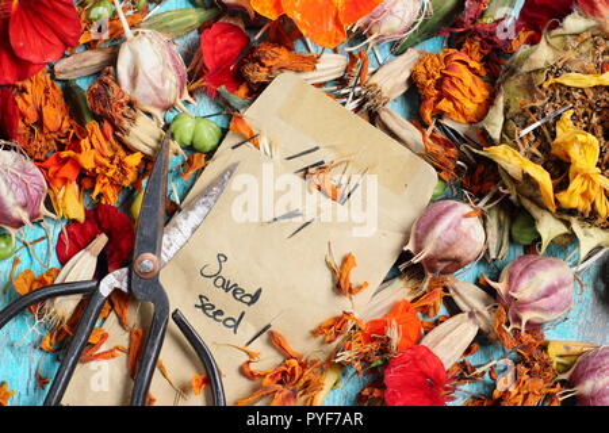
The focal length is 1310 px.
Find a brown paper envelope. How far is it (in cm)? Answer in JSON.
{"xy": [274, 245], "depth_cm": 45.2}
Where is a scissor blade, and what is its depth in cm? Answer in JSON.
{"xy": [150, 226], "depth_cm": 42.2}
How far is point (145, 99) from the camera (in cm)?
45.0
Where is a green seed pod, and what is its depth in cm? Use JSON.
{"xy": [179, 20], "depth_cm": 46.2}
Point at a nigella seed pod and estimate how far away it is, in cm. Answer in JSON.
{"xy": [535, 290], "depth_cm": 44.1}
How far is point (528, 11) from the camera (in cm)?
46.3
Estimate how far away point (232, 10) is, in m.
0.461
